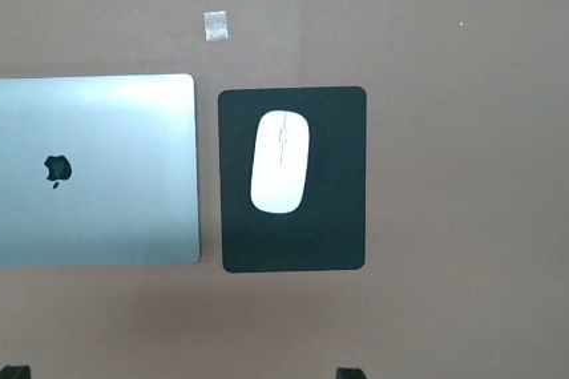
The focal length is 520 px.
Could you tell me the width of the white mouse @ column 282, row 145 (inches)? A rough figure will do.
2
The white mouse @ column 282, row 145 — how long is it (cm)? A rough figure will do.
12
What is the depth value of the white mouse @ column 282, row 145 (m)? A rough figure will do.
0.57
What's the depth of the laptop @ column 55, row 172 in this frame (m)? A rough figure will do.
0.57
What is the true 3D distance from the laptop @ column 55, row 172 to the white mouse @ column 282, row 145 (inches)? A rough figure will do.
10
